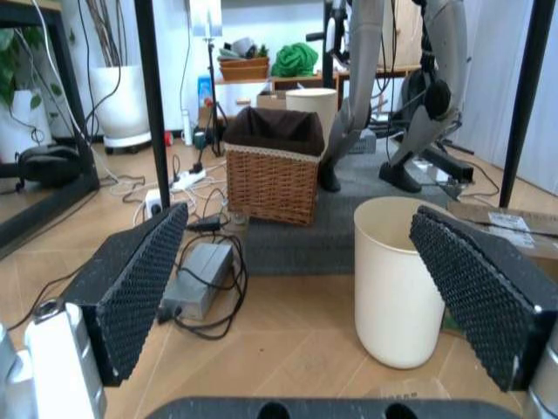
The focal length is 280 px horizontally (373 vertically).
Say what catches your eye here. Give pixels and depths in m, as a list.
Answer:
- cream bucket [396,279]: 0.567 m
- wicker basket [272,170]: 0.897 m

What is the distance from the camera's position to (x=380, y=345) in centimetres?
63.4

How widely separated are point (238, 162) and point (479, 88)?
1695mm

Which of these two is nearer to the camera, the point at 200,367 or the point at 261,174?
the point at 200,367

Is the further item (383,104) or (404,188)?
(383,104)

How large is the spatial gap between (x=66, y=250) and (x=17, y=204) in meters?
0.71

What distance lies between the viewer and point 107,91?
6.891ft

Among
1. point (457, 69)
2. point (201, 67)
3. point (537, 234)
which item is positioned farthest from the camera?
point (201, 67)

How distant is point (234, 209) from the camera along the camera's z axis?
0.95m

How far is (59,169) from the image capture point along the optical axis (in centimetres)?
162.1

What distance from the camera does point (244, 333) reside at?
0.74 m

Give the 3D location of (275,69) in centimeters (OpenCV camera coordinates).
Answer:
(-0.9, -81.9, 219.3)

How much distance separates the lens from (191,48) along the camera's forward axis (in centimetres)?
241.7

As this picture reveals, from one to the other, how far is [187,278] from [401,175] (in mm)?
882

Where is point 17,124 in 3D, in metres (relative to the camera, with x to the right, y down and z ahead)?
(-1.877, -0.466, 2.041)

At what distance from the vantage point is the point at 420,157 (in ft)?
5.00

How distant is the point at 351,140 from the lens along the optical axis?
3.323 ft

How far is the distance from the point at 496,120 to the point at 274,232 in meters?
1.53
